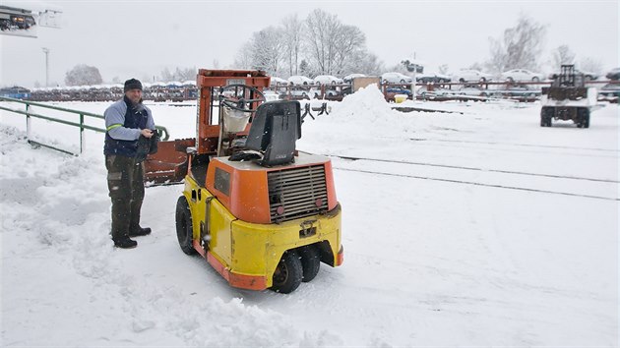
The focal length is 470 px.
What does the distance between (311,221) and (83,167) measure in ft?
17.4

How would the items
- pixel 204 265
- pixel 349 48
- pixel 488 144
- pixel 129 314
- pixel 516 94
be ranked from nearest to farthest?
pixel 129 314
pixel 204 265
pixel 488 144
pixel 516 94
pixel 349 48

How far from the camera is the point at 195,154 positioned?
5.32 metres

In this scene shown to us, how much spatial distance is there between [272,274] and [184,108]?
78.5 ft

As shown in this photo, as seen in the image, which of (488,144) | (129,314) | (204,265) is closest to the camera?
(129,314)

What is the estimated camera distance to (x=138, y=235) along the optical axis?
5.71 metres

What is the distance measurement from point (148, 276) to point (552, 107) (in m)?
18.3

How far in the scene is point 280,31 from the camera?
69812mm

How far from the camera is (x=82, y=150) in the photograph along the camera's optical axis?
28.5 feet

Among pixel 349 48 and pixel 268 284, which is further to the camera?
pixel 349 48

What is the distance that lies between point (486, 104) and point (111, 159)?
91.2 ft

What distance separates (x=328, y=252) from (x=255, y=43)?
64.3 meters

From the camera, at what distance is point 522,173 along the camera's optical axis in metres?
9.79

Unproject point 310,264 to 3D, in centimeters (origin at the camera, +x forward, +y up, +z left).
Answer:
(453, -87, 0)

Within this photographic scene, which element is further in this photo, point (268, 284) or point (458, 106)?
point (458, 106)

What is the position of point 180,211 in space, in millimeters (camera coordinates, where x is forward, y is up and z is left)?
(5305, -425, 1453)

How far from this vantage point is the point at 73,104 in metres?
32.6

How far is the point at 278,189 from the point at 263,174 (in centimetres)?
21

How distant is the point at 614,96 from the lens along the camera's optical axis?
29.3 meters

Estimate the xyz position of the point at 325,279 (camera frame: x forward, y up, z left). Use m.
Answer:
(4.67, -1.05, -0.15)

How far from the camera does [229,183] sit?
417cm

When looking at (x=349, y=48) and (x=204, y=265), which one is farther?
(x=349, y=48)

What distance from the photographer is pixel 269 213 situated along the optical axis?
4027 mm
